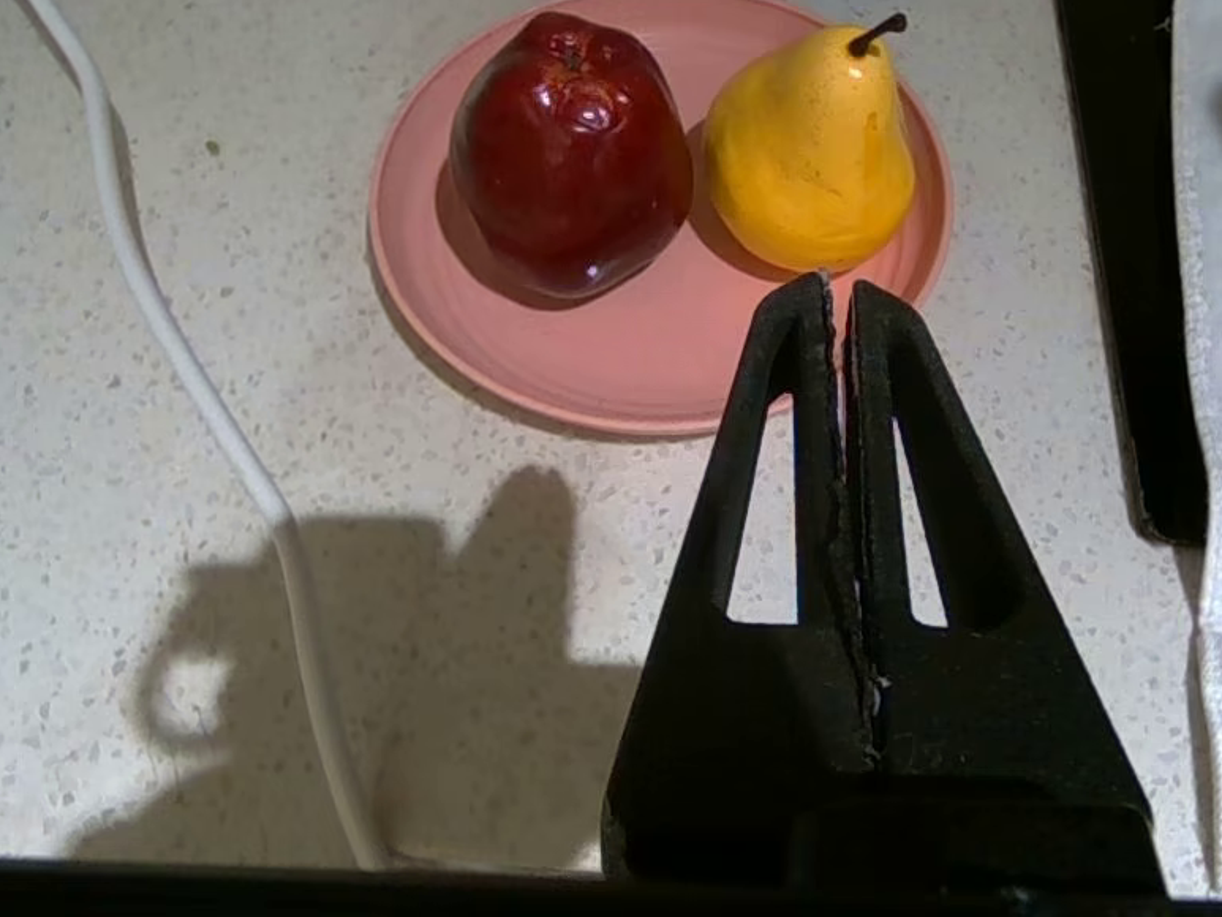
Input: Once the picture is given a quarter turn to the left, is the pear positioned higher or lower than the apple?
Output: higher
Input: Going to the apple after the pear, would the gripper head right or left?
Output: left
